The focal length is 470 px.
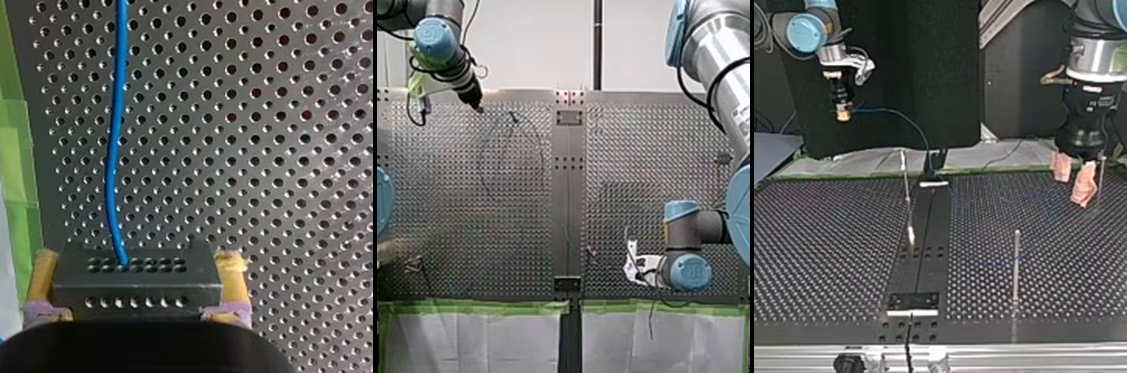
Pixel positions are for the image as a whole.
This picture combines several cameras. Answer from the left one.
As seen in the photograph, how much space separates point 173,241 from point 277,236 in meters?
0.10

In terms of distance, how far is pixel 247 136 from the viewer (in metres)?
0.41

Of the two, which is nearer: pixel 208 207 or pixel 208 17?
pixel 208 17

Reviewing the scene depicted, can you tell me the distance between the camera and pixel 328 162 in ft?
1.36

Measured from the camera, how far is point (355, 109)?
39.3cm

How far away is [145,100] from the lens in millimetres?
416

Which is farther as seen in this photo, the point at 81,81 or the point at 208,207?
the point at 208,207

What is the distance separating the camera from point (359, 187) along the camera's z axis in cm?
41.8

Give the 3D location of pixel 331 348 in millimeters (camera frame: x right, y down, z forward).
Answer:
(145, 164, 490)

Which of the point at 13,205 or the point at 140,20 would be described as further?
the point at 13,205

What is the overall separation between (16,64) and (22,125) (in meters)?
0.06

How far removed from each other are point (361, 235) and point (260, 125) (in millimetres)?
137

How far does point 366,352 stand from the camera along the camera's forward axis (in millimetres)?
482

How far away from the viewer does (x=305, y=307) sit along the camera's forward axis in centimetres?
47.6

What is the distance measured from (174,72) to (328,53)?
0.12 metres

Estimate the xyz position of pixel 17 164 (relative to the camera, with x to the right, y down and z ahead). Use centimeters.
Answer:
(-17.1, -2.3, 46.2)

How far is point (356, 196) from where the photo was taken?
0.42 m
